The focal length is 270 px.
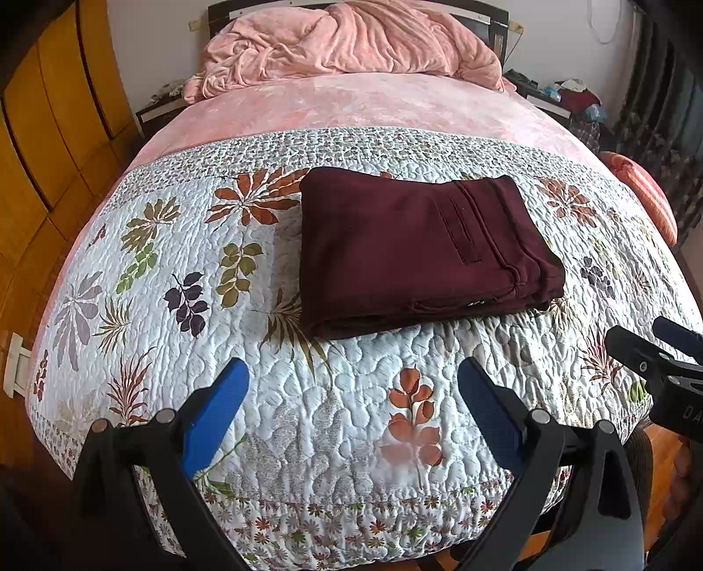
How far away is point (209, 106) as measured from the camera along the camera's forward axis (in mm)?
760

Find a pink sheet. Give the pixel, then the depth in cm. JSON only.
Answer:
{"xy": [360, 105], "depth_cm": 63.4}

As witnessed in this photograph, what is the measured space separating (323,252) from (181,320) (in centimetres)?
19.0

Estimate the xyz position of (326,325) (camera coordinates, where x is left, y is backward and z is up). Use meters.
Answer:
(0.024, -0.237, -0.033)

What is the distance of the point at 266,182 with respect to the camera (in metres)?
0.410

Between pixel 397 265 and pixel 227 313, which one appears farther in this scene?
pixel 227 313

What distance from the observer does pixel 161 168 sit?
0.476 meters

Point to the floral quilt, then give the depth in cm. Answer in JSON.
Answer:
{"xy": [175, 272], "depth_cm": 30.9}

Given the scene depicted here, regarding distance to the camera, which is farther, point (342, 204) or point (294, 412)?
point (342, 204)

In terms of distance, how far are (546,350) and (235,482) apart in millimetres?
359

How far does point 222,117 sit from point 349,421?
87.7 centimetres

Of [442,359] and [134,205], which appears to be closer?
[442,359]

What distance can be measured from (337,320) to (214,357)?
0.140 m

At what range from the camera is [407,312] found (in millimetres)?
225

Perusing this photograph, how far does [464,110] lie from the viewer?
66.3 cm

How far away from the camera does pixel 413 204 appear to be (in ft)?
0.968

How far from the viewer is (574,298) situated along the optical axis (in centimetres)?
28.9

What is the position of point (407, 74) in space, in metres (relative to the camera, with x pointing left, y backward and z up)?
(-0.246, -0.930, 0.981)

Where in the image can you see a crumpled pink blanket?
(351, 39)

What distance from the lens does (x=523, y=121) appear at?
678 mm
